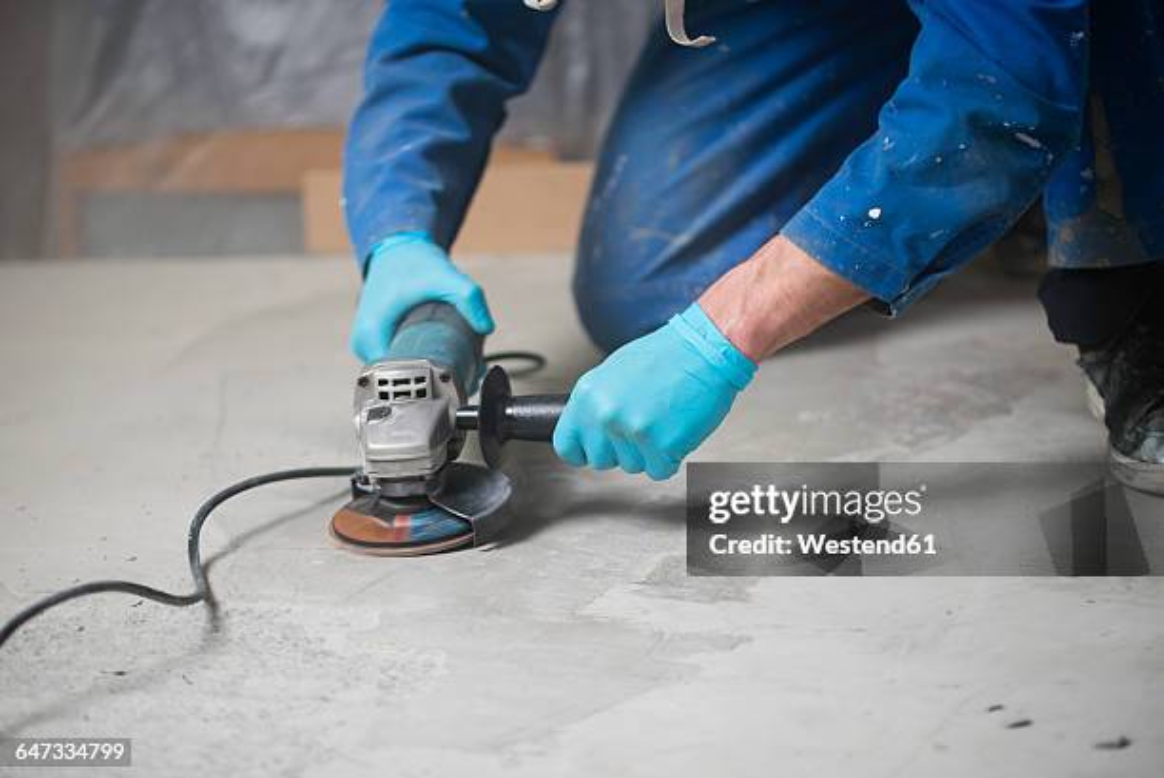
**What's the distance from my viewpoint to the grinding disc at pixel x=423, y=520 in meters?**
1.45 m

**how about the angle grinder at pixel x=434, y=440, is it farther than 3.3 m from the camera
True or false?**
False

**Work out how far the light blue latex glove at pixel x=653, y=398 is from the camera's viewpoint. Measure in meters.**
1.38 m

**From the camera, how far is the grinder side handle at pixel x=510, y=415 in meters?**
1.45 m

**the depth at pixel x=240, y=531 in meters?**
1.51 m

